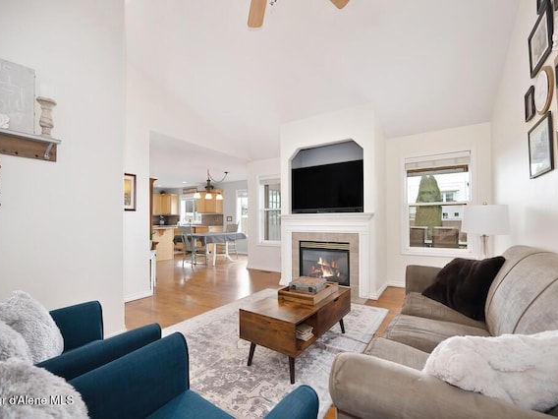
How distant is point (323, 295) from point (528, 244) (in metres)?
1.70

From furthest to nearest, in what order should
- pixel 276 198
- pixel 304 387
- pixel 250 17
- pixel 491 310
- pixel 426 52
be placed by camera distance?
1. pixel 276 198
2. pixel 426 52
3. pixel 250 17
4. pixel 491 310
5. pixel 304 387

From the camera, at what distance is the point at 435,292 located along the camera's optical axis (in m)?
2.11

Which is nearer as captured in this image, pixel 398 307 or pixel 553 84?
pixel 553 84

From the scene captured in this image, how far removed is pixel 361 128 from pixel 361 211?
3.96 ft

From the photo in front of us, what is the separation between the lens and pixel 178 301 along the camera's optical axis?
146 inches

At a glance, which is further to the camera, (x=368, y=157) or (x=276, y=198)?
(x=276, y=198)

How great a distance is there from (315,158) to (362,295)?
226cm

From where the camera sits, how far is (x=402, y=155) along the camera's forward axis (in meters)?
4.24

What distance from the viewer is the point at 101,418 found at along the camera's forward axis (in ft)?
2.91

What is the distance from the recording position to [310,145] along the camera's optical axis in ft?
14.0

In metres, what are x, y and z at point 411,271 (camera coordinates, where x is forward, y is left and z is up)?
(2.45, -1.24, -0.59)

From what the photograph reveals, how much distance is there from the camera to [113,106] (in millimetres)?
2423

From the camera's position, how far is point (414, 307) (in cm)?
200

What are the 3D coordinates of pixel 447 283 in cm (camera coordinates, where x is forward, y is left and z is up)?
(205, -133, -59)

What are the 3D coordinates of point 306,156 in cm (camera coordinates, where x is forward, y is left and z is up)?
(452, -47, 90)

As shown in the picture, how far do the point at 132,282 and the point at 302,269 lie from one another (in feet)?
8.39

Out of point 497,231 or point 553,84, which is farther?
point 497,231

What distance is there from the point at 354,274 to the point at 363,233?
2.06 feet

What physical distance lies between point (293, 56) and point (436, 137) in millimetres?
2482

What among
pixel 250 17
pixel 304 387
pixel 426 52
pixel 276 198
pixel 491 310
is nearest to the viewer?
pixel 304 387

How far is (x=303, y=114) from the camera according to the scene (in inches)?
165

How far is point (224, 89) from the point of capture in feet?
13.6
